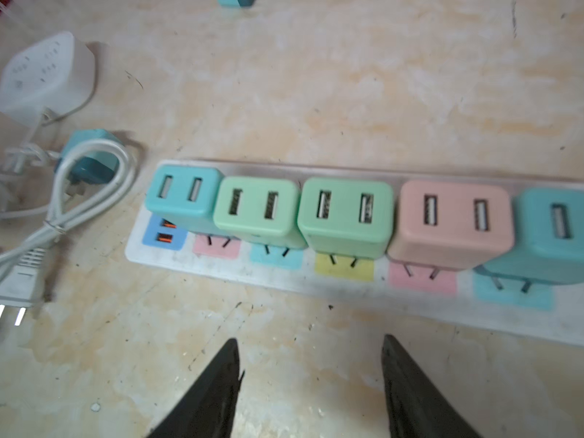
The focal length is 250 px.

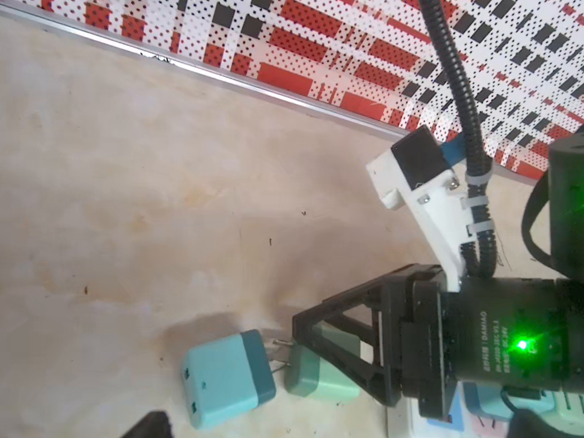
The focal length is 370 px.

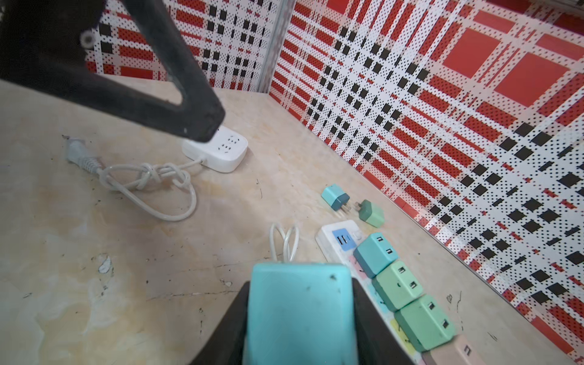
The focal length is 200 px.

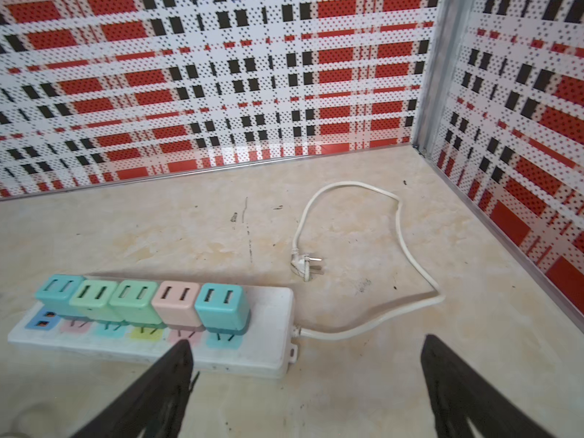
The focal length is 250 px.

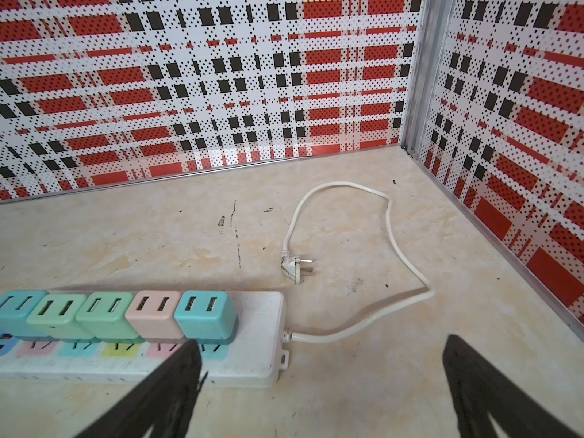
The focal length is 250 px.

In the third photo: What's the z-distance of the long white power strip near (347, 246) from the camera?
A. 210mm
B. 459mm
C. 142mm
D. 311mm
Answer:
D.
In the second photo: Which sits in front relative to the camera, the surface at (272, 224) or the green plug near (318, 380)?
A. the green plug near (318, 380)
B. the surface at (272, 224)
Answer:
A.
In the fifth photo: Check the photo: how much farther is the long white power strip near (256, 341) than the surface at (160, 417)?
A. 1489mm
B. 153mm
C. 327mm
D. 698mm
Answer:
B.
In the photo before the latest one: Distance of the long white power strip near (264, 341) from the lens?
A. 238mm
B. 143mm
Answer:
A.
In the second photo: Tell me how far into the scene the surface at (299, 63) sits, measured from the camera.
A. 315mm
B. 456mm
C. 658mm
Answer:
B.
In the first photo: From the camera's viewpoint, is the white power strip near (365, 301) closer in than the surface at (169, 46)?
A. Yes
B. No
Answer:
A.
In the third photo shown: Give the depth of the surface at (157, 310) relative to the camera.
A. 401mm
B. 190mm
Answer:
B.
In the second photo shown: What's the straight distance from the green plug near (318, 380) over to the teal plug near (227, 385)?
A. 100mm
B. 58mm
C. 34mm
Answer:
B.
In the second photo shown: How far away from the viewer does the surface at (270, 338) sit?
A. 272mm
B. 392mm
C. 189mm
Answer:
A.
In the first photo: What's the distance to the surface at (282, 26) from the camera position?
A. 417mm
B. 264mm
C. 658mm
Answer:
B.
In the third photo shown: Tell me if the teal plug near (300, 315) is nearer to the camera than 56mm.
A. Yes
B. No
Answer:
B.
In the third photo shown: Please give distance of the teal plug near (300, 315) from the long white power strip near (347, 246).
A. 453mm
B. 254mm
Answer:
B.
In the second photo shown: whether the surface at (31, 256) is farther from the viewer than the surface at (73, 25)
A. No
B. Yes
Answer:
A.
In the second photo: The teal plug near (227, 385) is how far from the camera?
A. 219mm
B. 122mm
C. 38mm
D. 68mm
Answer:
A.
